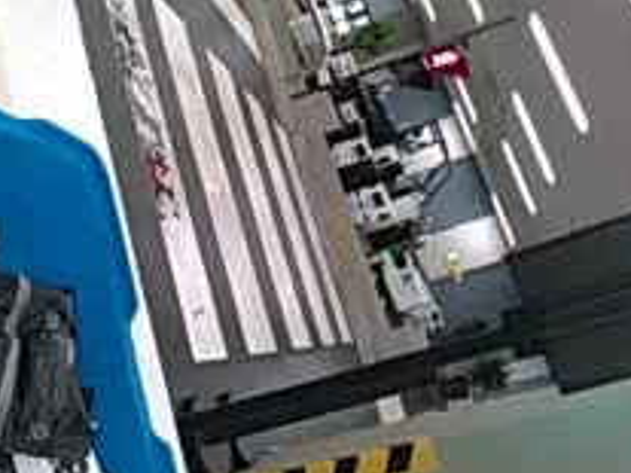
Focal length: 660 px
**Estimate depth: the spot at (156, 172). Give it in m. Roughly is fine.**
about 2.93 m

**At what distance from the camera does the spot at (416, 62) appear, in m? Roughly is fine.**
about 7.03 m

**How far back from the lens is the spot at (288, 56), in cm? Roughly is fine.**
about 799 cm

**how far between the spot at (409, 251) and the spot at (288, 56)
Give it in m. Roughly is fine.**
about 3.57 m

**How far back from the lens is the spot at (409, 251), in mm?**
about 10039 mm

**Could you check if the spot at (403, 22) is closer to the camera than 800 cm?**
no

